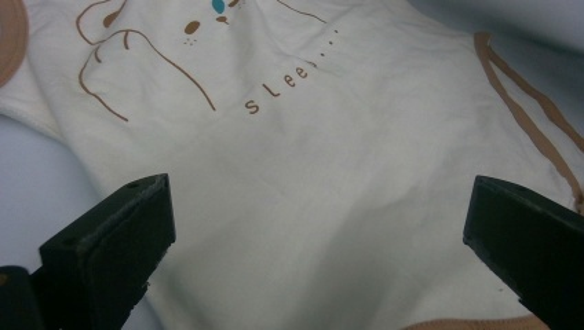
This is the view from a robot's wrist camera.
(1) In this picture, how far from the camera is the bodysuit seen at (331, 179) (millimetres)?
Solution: 152 mm
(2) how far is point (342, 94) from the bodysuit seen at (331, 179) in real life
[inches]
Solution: 2.5 in
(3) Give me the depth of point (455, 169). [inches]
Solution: 6.8 in
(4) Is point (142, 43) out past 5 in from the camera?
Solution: yes
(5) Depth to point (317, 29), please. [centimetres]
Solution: 21.7 cm
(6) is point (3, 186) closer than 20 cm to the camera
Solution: yes
